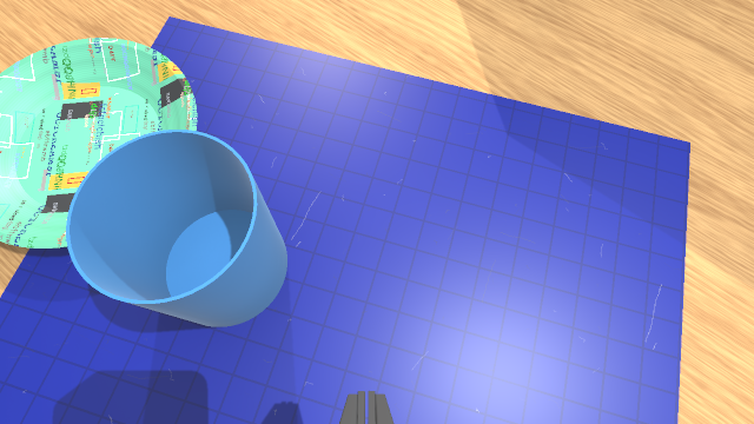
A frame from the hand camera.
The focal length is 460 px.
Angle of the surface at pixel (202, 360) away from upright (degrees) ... 90°
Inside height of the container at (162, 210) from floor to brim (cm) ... 7.7cm
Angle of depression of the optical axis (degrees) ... 68°
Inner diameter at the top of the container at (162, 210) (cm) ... 6.8cm
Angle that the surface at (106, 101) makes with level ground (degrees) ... 0°
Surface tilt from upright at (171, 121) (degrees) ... 58°
